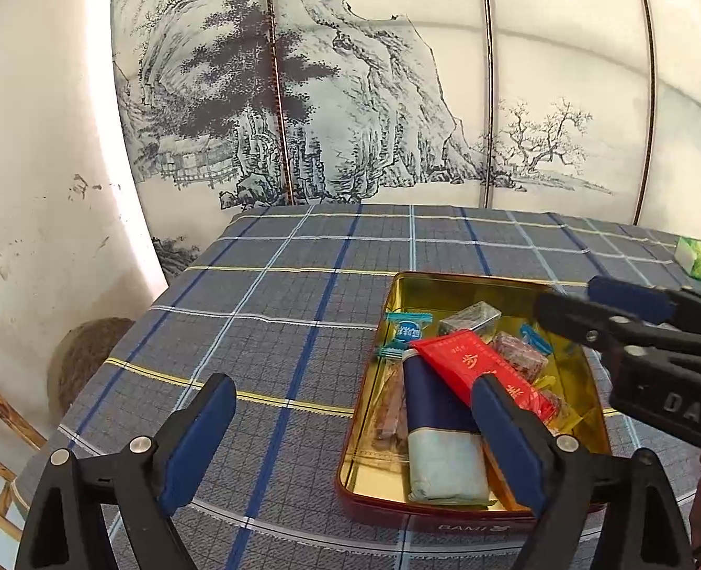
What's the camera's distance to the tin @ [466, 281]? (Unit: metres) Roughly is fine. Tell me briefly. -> The distance between the lens and the tin @ [466, 281] is 0.31 m.
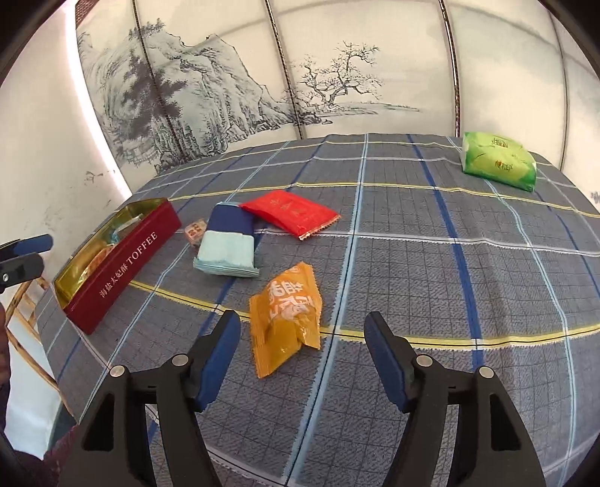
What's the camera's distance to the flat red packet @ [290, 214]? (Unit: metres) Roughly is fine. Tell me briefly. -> The distance between the lens and the flat red packet @ [290, 214] is 0.25 m.
